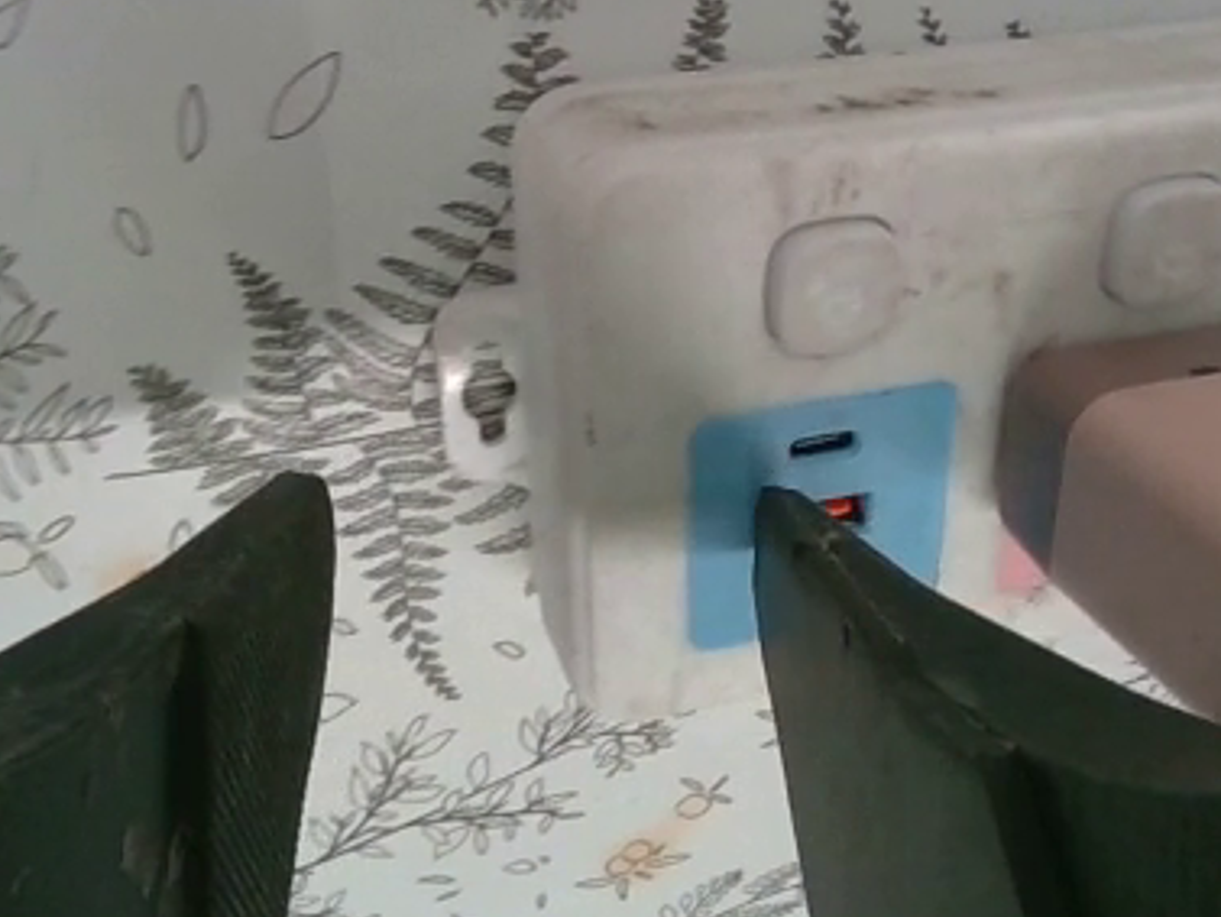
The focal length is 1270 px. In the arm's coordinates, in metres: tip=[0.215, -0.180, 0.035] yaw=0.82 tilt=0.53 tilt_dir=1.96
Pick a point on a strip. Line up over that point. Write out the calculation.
Strip: pixel (1028, 137)
Spot straight below the gripper: (538, 504)
Offset right in the image ≈ 0.054 m
Offset up in the image ≈ 0.042 m
Image right, in the arm's axes = (cos(yaw), sin(yaw)) = (cos(0.82), sin(0.82)) = (0.682, 0.731)
Image up, in the arm's axes = (-sin(yaw), cos(yaw)) = (-0.731, 0.682)
Move = offset right × image right + offset up × image up = 0.054 × (0.682, 0.731) + 0.042 × (-0.731, 0.682) = (0.006, 0.068) m
New position = tip + move = (0.215, -0.180) + (0.006, 0.068) = (0.221, -0.112) m
Length of the move = √(0.006² + 0.068²) = 0.068 m
Lined up before moving (within 0.02 m)? 0.068 ≥ 0.02, so no
